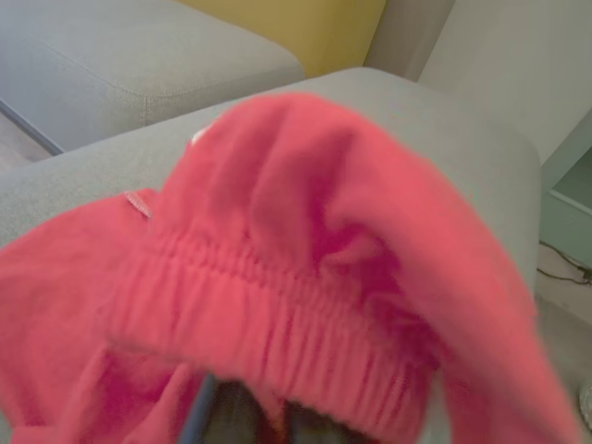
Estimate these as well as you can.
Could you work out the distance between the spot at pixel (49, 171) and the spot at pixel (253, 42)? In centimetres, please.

Best guess: 58.7 centimetres.

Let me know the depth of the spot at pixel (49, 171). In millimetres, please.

Somewhere near 283 millimetres.

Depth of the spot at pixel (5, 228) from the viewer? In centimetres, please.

23.0 centimetres, roughly.

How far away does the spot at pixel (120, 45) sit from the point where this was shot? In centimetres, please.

Depth: 58.0 centimetres.

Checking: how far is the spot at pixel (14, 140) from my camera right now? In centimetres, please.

I'd say 85.1 centimetres.

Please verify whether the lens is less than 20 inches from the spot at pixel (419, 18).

no

